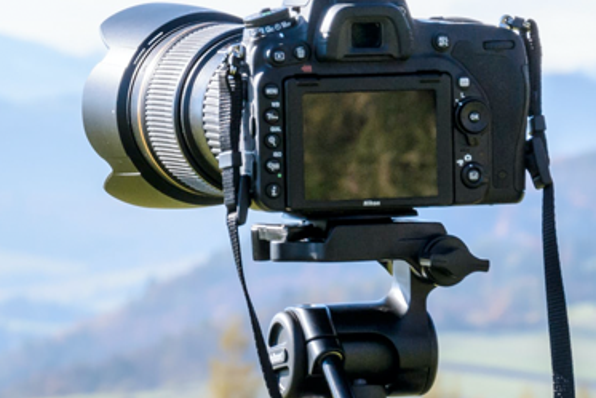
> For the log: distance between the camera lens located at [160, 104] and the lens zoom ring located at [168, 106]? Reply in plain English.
Between the camera lens located at [160, 104] and the lens zoom ring located at [168, 106], the distance is 1.2 centimetres.
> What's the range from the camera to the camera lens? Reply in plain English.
The z-distance from the camera to the camera lens is 108.3 centimetres.
